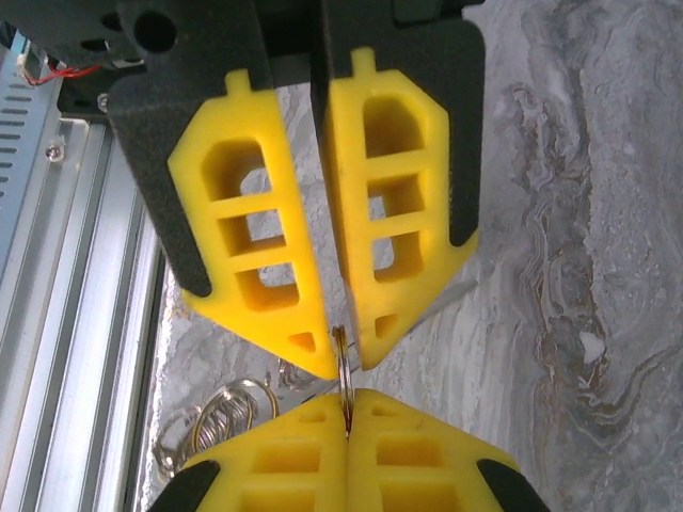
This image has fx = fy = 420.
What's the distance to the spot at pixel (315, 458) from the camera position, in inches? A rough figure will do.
3 in
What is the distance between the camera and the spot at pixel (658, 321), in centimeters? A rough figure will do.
30 cm
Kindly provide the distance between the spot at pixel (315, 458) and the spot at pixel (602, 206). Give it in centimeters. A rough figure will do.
34 cm
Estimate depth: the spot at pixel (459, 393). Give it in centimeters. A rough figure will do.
27 cm
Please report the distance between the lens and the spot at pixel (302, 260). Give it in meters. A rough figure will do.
0.08 m
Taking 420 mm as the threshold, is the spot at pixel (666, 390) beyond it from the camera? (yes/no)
No
